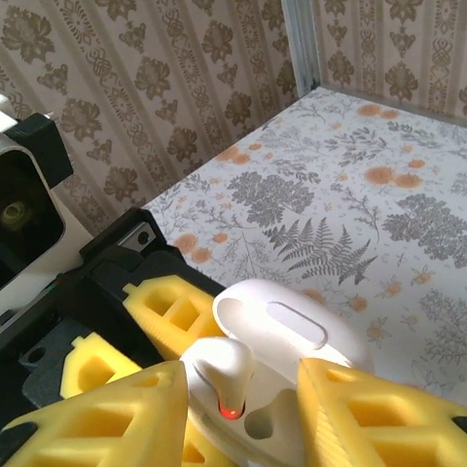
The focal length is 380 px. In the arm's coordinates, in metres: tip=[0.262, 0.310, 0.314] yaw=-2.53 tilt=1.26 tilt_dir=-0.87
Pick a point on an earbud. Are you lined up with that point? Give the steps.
Earbud: pixel (225, 360)
Where the gripper would land, going straight down: (242, 377)
Error right in the picture ≈ -0.002 m
Error up in the picture ≈ 0.002 m
Picture right, in the arm's axes = (cos(yaw), sin(yaw)) = (cos(-2.53), sin(-2.53)) = (-0.819, -0.574)
Picture up, in the arm's axes = (-sin(yaw), cos(yaw)) = (0.574, -0.819)
Move = error right × picture right + error up × picture up = -0.002 × (-0.819, -0.574) + 0.002 × (0.574, -0.819) = (0.003, 0.000) m
Goal = tip + move = (0.262, 0.310) + (0.003, 0.000) = (0.265, 0.310) m
Distance to move = √(0.003² + 0.000²) = 0.003 m
Lined up (within 0.02 m)? 0.003 < 0.02, so yes
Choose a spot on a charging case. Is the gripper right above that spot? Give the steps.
Charging case: pixel (285, 326)
Where the gripper would land, going straight down: (242, 377)
Error right in the picture ≈ 0.012 m
Error up in the picture ≈ 0.009 m
Picture right, in the arm's axes = (cos(yaw), sin(yaw)) = (cos(-2.53), sin(-2.53)) = (-0.819, -0.574)
Picture up, in the arm's axes = (-sin(yaw), cos(yaw)) = (0.574, -0.819)
Move = error right × picture right + error up × picture up = 0.012 × (-0.819, -0.574) + 0.009 × (0.574, -0.819) = (-0.005, -0.014) m
Goal = tip + move = (0.262, 0.310) + (-0.005, -0.014) = (0.257, 0.296) m
Distance to move = √((-0.005)² + (-0.014)²) = 0.015 m
Lined up (within 0.02 m)? 0.015 < 0.02, so yes
